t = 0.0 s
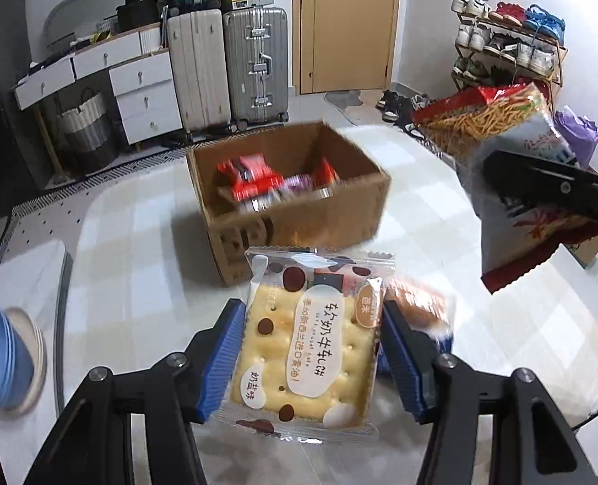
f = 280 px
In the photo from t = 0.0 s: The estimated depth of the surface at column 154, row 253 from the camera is 41 cm.
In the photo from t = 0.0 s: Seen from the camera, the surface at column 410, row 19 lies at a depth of 236 cm.
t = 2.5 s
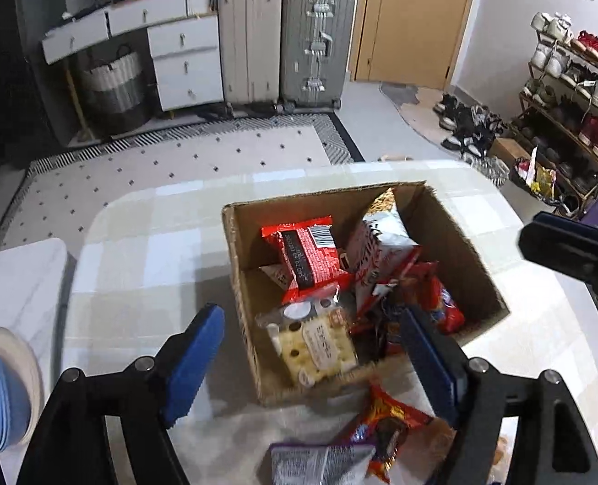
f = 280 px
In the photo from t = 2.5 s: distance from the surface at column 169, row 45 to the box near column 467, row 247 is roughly 183 cm
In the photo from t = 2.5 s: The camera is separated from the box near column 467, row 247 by 24 cm.
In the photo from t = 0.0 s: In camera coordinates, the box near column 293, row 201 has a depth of 29 cm.
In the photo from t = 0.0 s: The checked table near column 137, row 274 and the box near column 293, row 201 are 28 cm apart.
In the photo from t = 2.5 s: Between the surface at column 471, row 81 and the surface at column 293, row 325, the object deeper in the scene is the surface at column 471, row 81.
